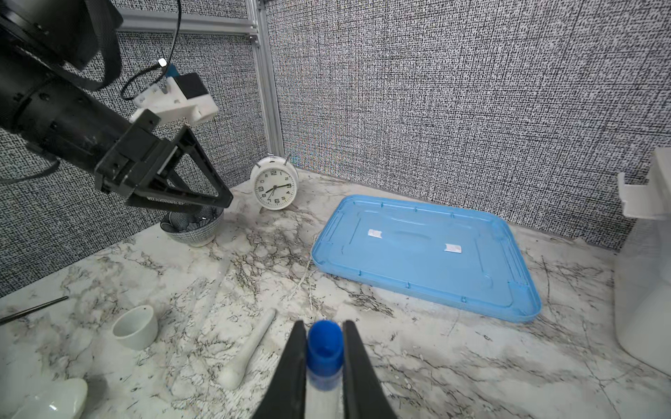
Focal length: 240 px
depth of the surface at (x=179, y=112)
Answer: 10.1 inches
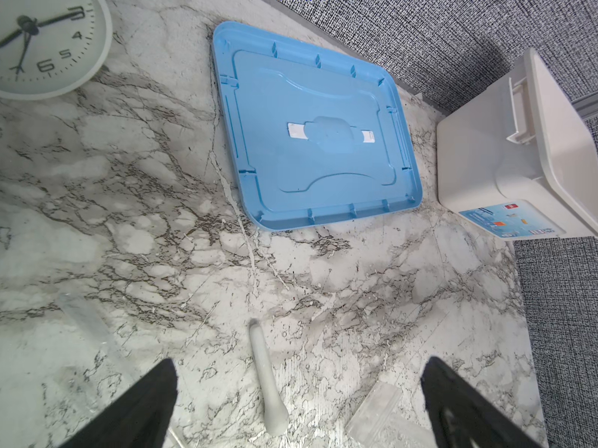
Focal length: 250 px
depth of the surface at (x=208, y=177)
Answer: 10.6 inches
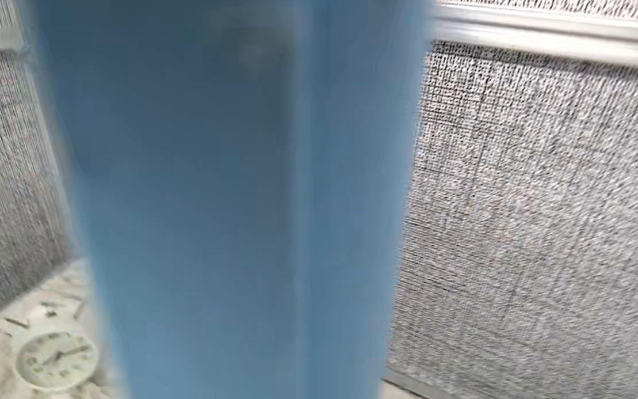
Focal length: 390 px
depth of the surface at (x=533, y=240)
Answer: 18.7 inches
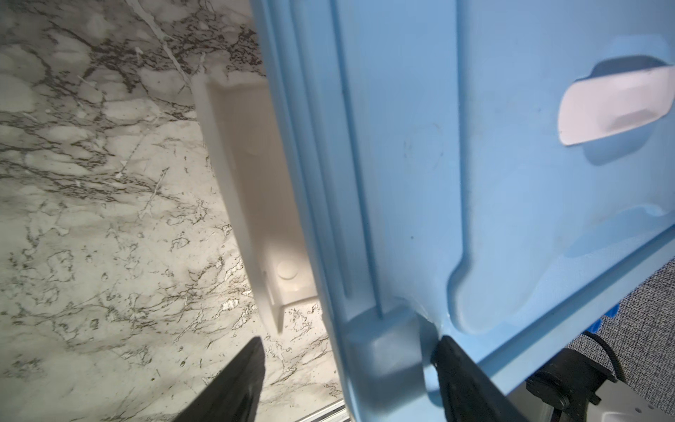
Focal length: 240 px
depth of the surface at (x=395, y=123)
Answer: 2.5 inches
